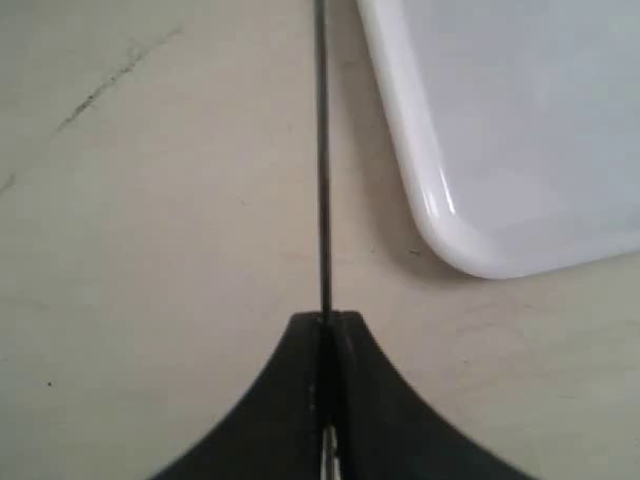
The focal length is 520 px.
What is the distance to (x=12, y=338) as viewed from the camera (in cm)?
20.5

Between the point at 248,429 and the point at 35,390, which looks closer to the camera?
the point at 248,429

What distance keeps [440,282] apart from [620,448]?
87 millimetres

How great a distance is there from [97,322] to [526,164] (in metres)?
0.179

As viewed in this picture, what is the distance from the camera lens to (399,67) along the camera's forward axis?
0.207m

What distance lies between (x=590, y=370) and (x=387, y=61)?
0.141 m

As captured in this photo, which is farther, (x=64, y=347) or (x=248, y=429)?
(x=64, y=347)

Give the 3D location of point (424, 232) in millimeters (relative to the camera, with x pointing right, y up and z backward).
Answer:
(40, 3, -197)

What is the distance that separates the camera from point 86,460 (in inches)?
7.85

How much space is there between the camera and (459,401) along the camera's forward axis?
0.199 meters

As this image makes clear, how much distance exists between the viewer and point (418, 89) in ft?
0.687

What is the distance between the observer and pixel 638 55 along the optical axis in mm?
210

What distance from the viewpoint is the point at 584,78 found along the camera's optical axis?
0.209 metres

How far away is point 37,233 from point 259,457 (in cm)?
17.9

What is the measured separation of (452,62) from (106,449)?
20.1 cm

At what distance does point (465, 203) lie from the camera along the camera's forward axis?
20.5 cm

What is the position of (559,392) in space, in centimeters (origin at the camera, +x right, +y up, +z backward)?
(8.9, -5.7, -19.9)

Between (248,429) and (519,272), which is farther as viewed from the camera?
(519,272)

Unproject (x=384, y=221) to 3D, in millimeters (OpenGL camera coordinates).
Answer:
(26, 7, -207)

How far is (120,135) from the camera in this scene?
0.696 feet
